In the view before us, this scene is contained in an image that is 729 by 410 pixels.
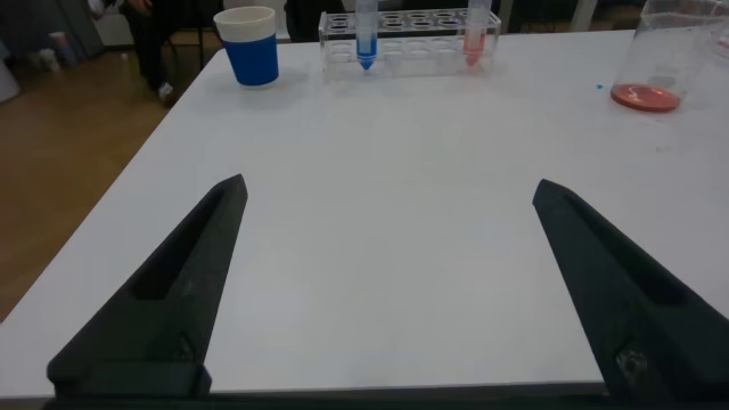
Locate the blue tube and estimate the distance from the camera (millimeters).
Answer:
(365,33), 475 millimeters

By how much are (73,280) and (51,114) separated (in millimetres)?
2376

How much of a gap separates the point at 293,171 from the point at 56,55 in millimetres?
3159

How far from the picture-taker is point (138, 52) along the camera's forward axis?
196.4 cm

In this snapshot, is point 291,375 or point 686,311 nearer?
point 686,311

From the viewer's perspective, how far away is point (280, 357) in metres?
0.23

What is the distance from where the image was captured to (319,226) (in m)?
0.31

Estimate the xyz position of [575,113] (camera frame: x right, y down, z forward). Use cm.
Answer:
(25.7, -10.7, 43.1)

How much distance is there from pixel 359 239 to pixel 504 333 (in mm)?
124

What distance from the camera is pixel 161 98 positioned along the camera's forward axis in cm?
204.4

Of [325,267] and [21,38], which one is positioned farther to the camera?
[21,38]

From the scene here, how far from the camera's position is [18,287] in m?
1.16

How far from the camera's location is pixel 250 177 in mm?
364

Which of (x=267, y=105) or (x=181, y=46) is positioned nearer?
(x=267, y=105)

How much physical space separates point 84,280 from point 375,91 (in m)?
0.38

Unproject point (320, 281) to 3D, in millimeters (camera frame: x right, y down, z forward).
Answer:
(-27, 57, 269)

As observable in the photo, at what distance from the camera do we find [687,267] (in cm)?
26.6

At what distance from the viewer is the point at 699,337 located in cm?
7.2
